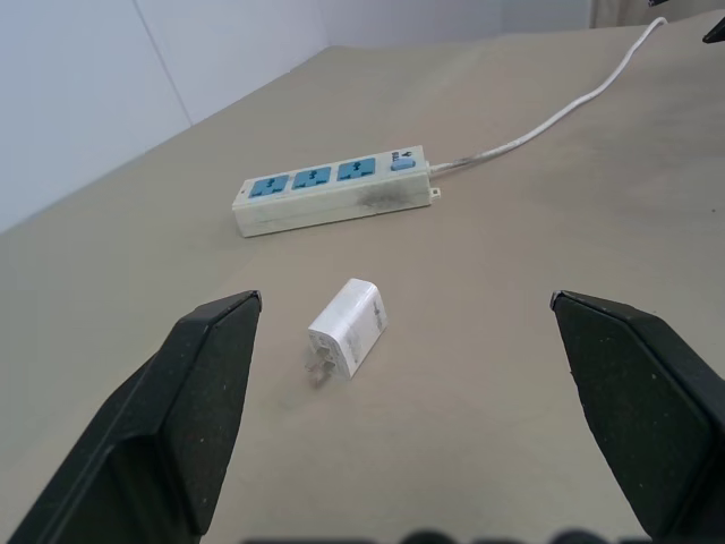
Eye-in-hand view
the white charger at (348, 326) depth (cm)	23.8
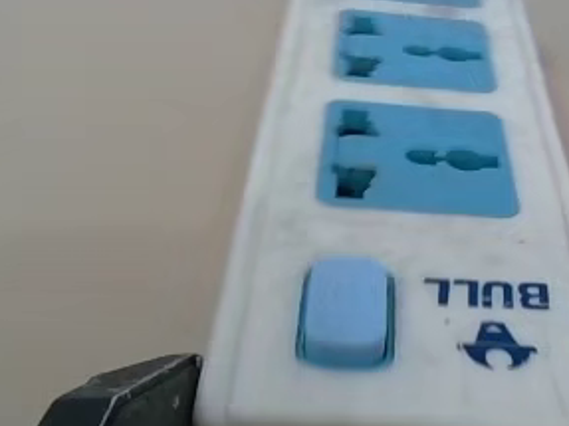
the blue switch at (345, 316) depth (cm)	10.0
